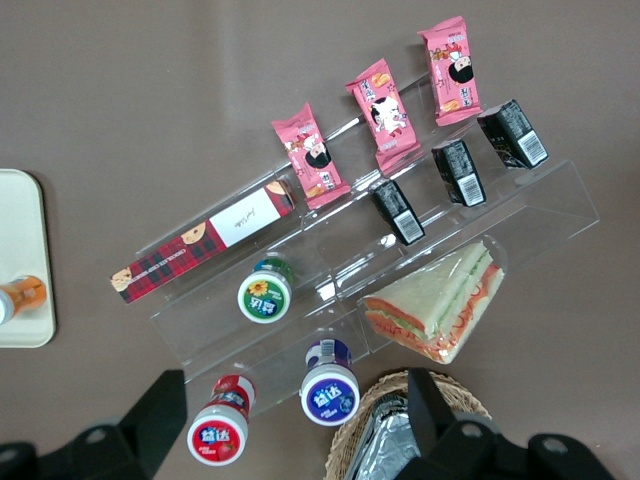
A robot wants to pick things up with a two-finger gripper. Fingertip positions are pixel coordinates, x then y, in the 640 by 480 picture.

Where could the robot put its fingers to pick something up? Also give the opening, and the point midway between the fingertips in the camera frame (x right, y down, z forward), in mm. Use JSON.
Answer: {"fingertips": [[358, 130], [406, 106]], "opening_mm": 68, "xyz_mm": [75, -158, 499]}

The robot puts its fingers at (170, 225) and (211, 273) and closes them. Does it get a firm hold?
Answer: Yes

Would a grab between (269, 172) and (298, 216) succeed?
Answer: No

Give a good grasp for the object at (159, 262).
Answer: [[193, 217], [221, 260]]

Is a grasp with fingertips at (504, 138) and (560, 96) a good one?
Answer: No

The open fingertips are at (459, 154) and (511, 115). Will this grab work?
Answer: No

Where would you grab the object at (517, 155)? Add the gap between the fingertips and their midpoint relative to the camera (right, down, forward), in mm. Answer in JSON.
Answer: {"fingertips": [[494, 100], [528, 171]], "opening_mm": 89, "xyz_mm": [210, -117, 429]}

